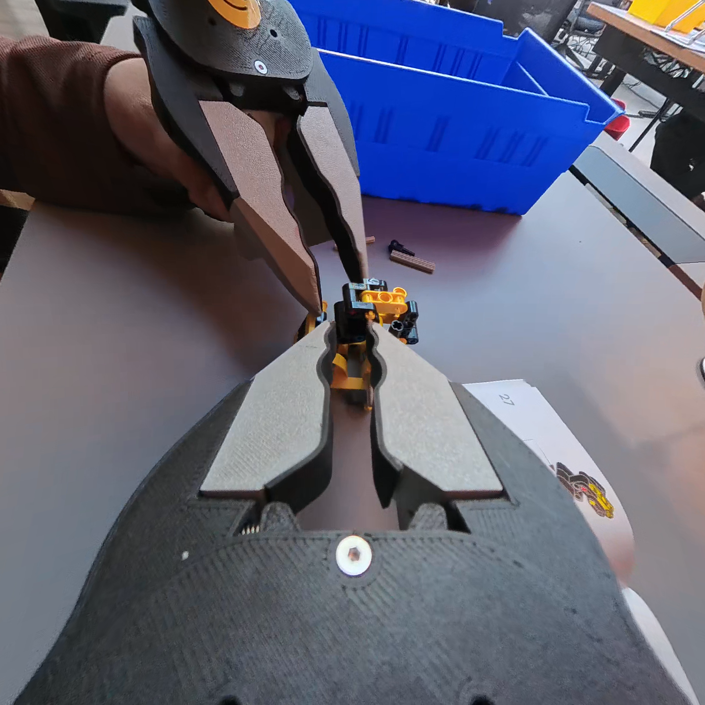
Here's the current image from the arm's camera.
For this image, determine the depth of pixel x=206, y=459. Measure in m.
Its depth is about 0.070 m.

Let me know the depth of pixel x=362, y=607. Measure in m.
Pixel x=362, y=607 sits about 0.044 m away.

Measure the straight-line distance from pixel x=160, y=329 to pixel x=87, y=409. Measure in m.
They're about 0.056 m apart.

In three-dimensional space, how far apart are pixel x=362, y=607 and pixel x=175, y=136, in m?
0.171 m or so.

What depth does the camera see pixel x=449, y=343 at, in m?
0.219 m or so.

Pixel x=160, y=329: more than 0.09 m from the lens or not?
yep

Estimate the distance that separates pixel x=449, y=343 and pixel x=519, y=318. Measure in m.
approx 0.073 m

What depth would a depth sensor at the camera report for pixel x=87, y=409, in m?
The depth is 0.155 m.

